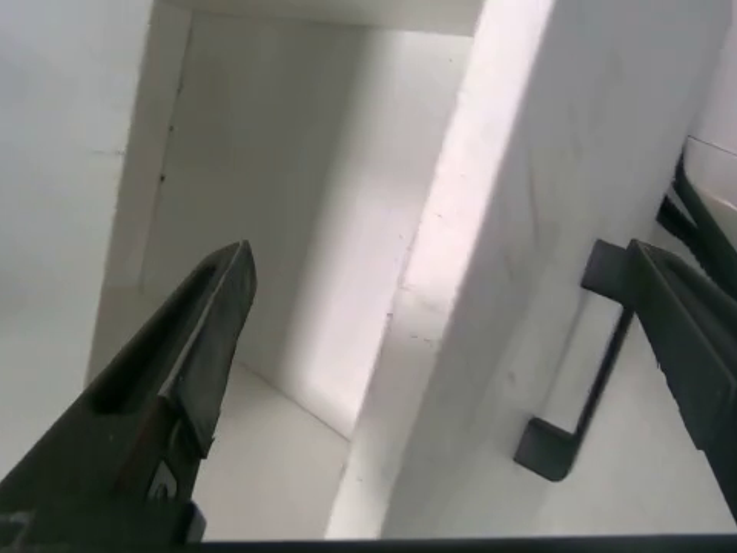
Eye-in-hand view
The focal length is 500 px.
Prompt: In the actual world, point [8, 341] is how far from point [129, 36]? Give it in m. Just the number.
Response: 0.12

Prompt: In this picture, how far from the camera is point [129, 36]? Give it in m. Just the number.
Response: 0.20

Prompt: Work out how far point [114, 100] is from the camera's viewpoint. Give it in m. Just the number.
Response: 0.20

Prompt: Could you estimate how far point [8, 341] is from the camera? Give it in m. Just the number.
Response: 0.20

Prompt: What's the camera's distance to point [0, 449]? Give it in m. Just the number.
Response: 0.21

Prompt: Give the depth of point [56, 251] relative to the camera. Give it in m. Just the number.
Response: 0.20

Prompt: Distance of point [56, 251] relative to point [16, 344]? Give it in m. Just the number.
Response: 0.04

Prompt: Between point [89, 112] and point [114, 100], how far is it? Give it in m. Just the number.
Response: 0.01

